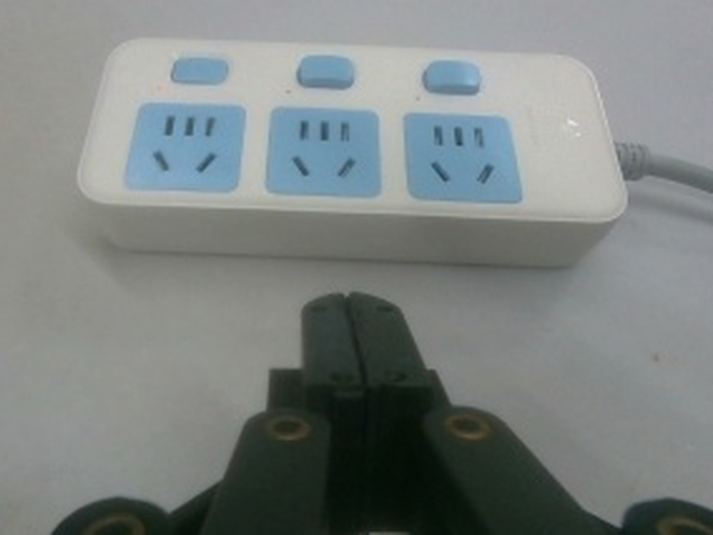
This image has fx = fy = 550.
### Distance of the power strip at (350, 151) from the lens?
16.7 cm.

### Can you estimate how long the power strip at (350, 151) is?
16.4 cm.

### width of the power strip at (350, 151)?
7.3 cm.

